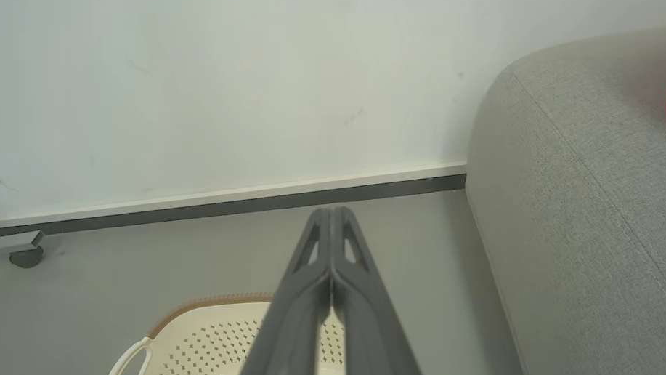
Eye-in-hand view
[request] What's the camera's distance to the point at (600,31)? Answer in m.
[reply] The depth is 0.559 metres.
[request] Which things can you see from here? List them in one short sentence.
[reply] I can see a cream perforated basket, a grey upholstered piece of furniture, a white wall, a grey floor, a dark caster or foot at the left, and my gripper.
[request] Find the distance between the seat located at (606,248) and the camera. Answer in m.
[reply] I'd say 0.259 metres.
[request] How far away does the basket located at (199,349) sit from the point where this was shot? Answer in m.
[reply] Looks like 0.518 metres.
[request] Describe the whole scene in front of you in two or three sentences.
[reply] Your closed gripper points out over a grey floor, with a cream, perforated basket partly hidden beneath it. A light grey upholstered piece of furniture, likely a sofa, fills the right side. Behind is a plain white wall with a pale and dark strip along its base, and a small piece of a caster or foot shows at the left edge.
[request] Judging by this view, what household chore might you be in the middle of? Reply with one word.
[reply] Tidying
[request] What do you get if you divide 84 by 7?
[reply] It's 12
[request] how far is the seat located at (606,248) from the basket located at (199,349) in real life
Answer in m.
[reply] 0.522 metres
